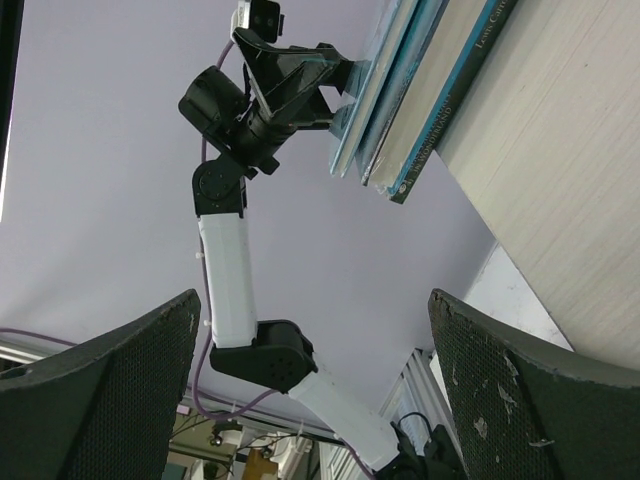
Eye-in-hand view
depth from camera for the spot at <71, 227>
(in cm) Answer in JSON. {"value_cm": 78.6}
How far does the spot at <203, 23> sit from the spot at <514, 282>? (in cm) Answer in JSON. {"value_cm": 69.2}
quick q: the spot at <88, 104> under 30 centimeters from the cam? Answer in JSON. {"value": false}
